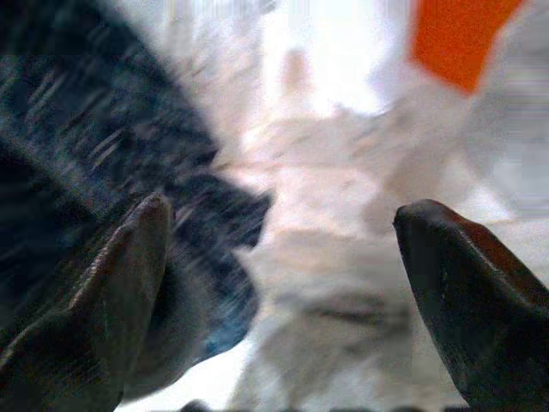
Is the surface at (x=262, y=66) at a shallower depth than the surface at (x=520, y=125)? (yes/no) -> No
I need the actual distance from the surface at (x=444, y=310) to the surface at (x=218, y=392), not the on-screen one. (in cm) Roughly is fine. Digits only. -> 70
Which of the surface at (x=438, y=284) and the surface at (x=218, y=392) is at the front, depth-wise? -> surface at (x=438, y=284)
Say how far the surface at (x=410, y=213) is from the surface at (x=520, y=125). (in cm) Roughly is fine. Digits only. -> 83
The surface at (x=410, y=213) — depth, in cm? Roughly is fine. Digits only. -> 9
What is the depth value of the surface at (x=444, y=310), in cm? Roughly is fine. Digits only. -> 8
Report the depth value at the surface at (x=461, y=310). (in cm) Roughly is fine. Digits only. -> 7
